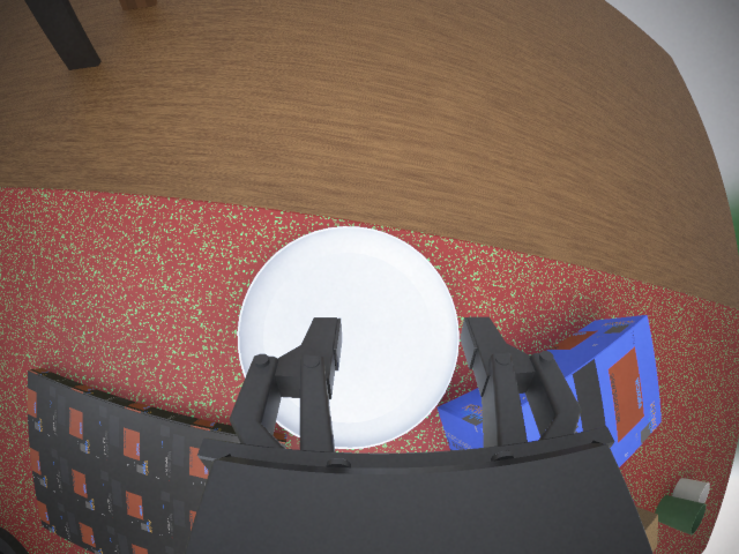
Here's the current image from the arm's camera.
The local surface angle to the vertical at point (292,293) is 90 degrees.
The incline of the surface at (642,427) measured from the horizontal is 0 degrees.
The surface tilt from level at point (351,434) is 28 degrees.
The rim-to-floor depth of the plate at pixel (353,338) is 0.5 inches.
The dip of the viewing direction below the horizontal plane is 75 degrees.
